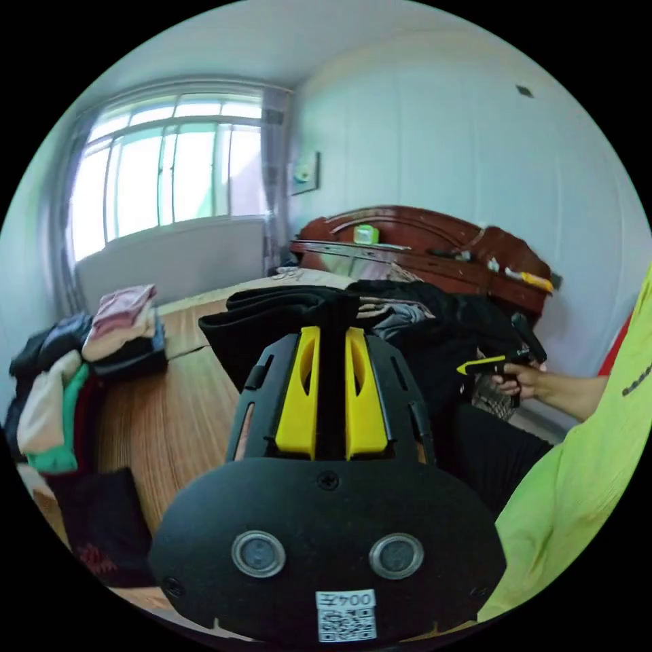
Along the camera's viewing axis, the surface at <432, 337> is 26 in out.
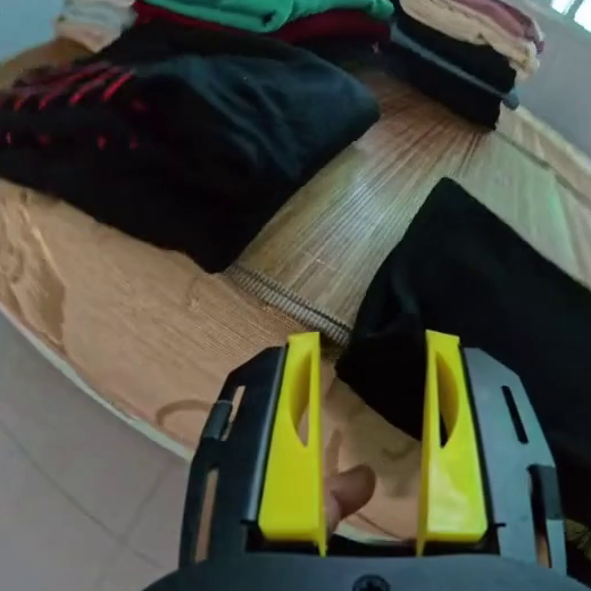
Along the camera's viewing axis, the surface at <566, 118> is 67 in out.
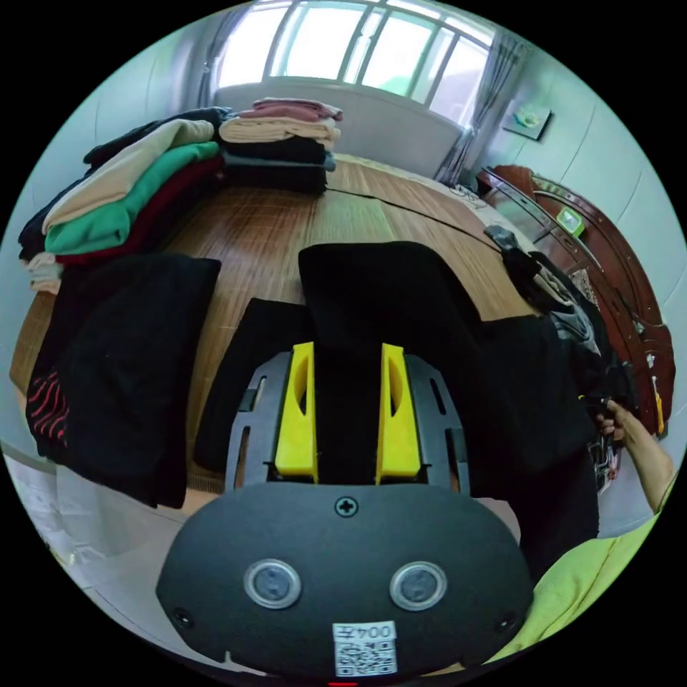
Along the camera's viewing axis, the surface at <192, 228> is 14 in out.
